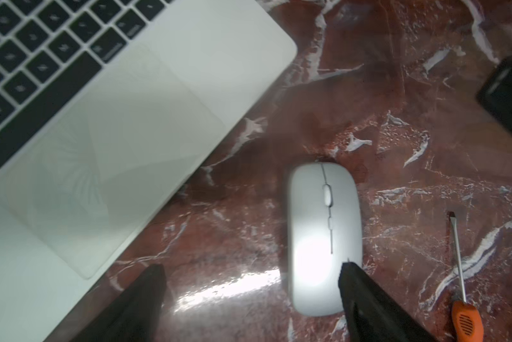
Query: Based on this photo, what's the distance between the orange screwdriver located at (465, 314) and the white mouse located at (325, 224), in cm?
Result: 15.5 cm.
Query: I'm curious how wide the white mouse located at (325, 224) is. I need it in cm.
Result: 5.7 cm.
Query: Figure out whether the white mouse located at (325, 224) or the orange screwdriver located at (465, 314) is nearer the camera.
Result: The white mouse.
